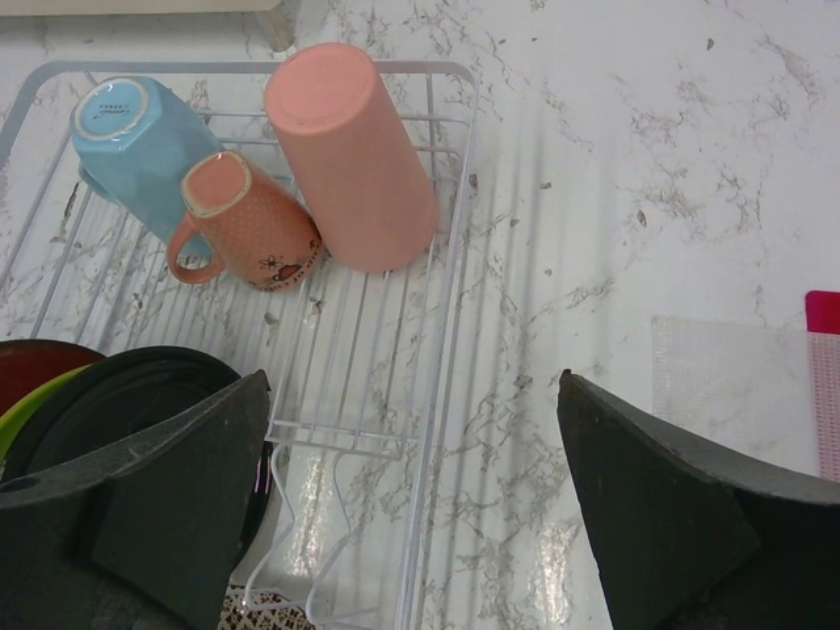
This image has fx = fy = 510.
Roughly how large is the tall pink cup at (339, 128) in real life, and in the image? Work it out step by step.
Actual span ≈ 14.4 cm
Edge pixels: (303, 50), (402, 266)
Span in the image = √((402 - 303)² + (266 - 50)²) = 238 px
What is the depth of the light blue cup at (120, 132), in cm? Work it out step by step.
Actual span ≈ 7.3 cm
Edge pixels: (81, 103), (181, 177)
Span in the image = √((181 - 81)² + (177 - 103)²) = 124 px
Depth = focal length × actual span / span in the image = 510 × 7.3 / 124 = 30.0 cm
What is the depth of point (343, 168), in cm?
26.7
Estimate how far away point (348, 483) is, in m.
0.341
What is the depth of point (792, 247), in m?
0.352
